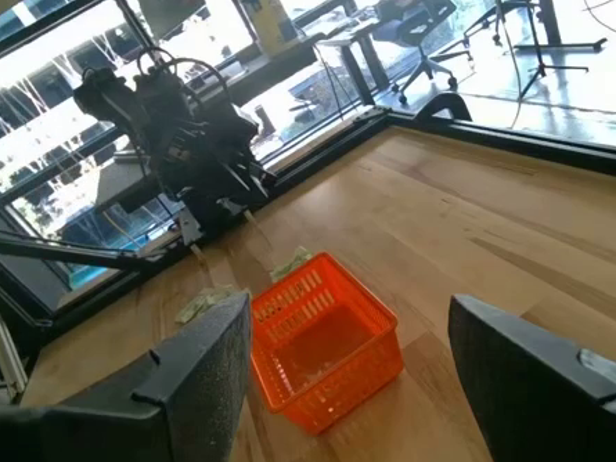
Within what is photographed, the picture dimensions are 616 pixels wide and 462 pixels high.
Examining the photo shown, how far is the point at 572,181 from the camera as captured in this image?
450mm

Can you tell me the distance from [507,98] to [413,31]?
904 mm

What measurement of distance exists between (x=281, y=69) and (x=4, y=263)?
803 millimetres

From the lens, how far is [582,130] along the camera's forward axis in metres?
2.02

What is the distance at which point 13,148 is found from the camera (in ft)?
9.29

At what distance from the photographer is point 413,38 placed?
10.347 feet

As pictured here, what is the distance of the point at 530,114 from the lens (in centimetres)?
237.4

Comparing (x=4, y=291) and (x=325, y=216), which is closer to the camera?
(x=325, y=216)

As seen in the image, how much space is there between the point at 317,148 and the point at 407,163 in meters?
0.23

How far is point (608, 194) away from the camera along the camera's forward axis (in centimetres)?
41.0

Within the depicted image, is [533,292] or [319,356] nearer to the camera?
[533,292]

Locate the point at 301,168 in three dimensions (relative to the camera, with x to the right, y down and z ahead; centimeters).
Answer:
(-1.2, -11.2, 80.6)

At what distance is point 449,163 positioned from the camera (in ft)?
1.98

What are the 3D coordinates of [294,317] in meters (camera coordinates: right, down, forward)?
(-0.014, 0.088, 0.457)

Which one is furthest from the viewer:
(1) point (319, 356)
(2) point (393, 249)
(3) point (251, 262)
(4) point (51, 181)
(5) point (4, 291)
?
(4) point (51, 181)

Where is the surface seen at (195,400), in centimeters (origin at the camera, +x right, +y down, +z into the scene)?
(-1.7, 2.6, 6.9)

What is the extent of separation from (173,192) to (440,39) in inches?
125.21

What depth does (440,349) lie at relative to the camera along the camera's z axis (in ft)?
1.18

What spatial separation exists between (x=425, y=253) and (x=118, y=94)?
1.888 ft

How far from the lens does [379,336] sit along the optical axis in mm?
322

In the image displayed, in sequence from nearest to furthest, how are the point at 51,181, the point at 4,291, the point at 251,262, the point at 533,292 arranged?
the point at 533,292, the point at 251,262, the point at 4,291, the point at 51,181

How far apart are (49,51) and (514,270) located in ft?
10.19

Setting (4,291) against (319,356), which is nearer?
(319,356)
